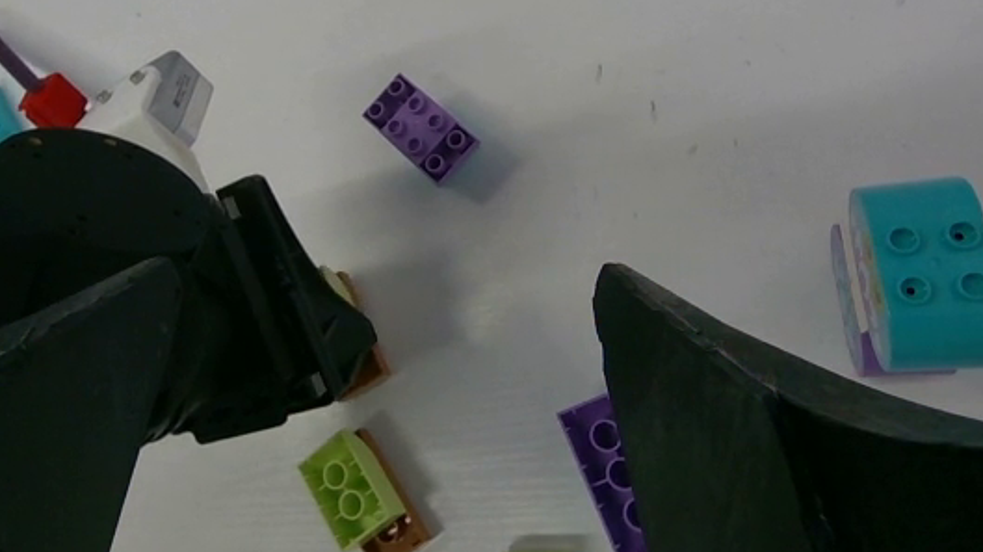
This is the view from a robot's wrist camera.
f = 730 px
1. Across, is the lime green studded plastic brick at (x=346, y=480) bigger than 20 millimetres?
Yes
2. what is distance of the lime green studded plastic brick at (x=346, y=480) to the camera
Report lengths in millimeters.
351 millimetres
